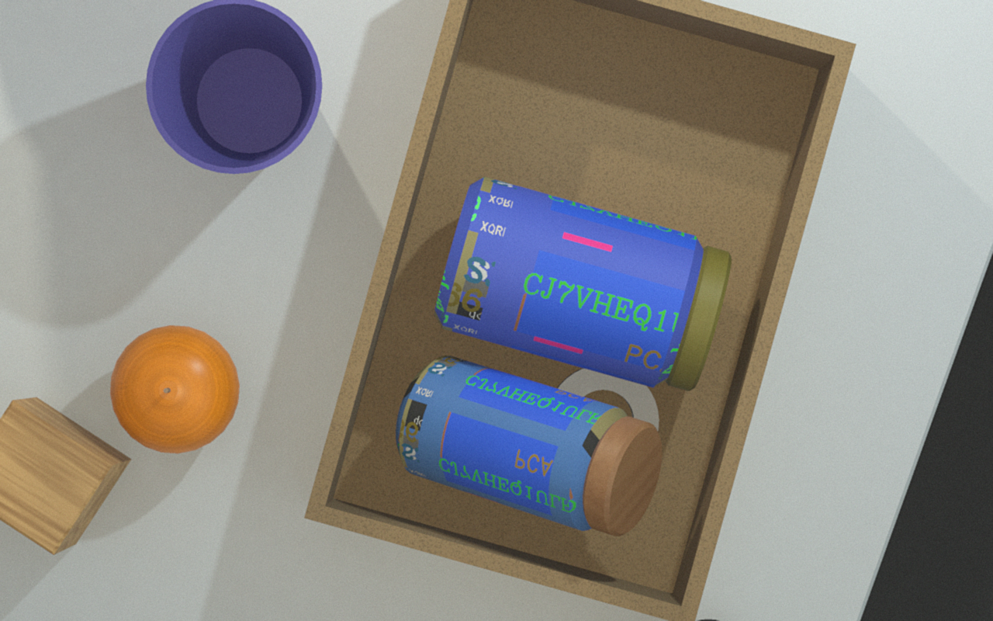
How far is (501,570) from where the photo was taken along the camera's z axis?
1.42 meters

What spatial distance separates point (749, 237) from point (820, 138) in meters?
0.09

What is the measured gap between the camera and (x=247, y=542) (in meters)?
1.49

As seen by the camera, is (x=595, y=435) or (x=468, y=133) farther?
(x=468, y=133)

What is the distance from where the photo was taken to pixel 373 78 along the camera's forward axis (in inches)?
58.85

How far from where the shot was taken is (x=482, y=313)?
1422 millimetres

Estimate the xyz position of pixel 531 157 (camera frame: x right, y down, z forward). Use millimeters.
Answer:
(18, -79, 1491)

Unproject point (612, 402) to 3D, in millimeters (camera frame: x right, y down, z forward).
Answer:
(60, 48, 1490)

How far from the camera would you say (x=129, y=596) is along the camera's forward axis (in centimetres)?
149.2

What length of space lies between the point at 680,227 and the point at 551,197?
8.6 centimetres

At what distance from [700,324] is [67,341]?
1.095ft

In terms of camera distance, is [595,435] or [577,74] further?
[577,74]

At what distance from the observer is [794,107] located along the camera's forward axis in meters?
1.49

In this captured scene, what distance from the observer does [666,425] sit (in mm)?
1490

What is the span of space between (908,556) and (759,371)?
0.79 meters

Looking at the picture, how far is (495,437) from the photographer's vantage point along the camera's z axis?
1410 millimetres
